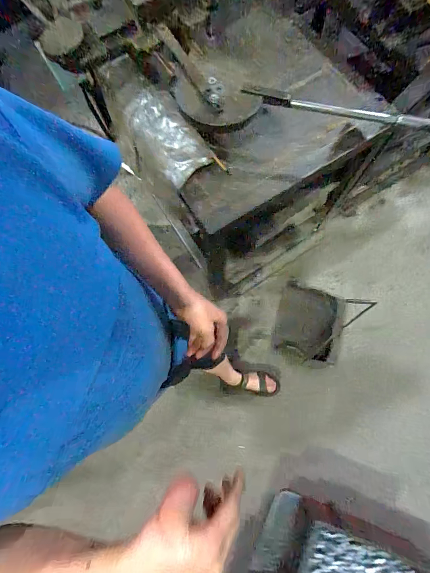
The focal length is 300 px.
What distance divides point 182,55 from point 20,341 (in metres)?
0.651

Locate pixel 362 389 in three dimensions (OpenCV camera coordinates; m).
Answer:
(0.628, 0.436, 1.261)

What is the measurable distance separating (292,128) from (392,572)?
124.7 centimetres

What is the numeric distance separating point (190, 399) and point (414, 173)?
1496 mm

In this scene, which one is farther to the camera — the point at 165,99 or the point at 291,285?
the point at 291,285

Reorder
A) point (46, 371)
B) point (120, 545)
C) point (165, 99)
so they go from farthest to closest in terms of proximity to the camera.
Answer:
point (165, 99) > point (46, 371) > point (120, 545)

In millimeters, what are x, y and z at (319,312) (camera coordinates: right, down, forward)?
(474, 120, 1350)

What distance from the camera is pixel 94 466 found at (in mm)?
1188

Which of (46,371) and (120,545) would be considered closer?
(120,545)

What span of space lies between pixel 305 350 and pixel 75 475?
105.9 centimetres

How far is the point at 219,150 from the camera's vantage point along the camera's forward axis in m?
0.759

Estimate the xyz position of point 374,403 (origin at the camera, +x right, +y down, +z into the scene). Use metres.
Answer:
(0.664, 0.488, 1.236)

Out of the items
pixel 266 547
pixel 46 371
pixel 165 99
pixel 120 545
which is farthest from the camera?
pixel 266 547

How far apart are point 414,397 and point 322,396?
0.349 metres

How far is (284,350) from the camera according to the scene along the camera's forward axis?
4.330ft

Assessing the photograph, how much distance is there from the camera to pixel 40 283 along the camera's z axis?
0.364 meters

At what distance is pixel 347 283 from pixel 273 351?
489 mm

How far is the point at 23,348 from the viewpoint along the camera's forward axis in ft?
1.216

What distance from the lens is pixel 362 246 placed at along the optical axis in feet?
4.802

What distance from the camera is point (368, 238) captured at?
1.477m

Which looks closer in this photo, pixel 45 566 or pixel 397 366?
pixel 45 566

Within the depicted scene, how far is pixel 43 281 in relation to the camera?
0.364m

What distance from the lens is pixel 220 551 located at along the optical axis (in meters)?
0.278
